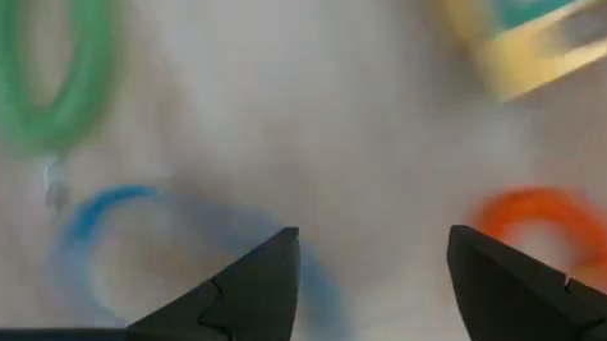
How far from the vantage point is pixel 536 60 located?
0.107m

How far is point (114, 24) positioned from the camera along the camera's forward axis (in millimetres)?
115

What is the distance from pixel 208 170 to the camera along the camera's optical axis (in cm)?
11.9

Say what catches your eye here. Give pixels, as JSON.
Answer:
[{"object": "blue band", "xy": [188, 273]}, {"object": "orange band", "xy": [556, 249]}]

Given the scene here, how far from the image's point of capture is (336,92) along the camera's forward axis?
0.119m

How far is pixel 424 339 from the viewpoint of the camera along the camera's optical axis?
0.412ft

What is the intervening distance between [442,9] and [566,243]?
0.083 meters

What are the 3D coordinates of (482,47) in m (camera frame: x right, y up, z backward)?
(0.049, 0.034, -0.109)

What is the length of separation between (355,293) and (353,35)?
7.6 centimetres

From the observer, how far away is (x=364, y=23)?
0.118 m

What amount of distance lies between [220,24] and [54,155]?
5.7 centimetres

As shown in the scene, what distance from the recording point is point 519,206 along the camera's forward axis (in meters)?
0.121

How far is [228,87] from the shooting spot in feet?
0.387

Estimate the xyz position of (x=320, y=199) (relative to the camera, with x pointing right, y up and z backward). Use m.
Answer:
(0.005, -0.009, -0.121)

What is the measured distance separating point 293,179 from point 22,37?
0.080m

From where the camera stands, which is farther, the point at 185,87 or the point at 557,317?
the point at 185,87
